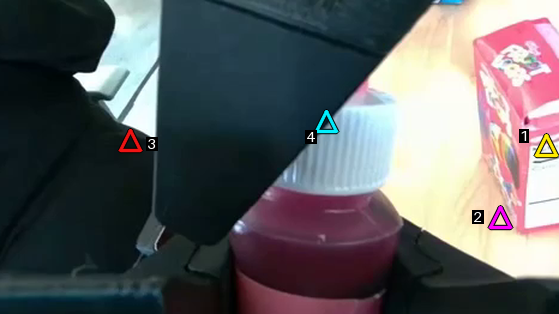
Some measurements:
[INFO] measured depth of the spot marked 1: 203 millimeters
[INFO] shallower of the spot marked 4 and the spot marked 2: the spot marked 4
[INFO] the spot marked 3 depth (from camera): 691 millimeters
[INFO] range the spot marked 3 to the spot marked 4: 699 millimeters
